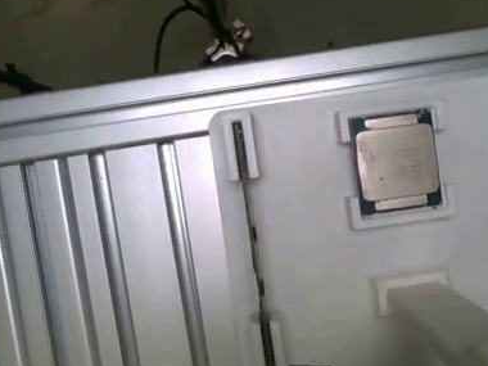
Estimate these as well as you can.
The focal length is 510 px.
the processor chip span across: 4.2 cm
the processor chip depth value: 26.9 cm
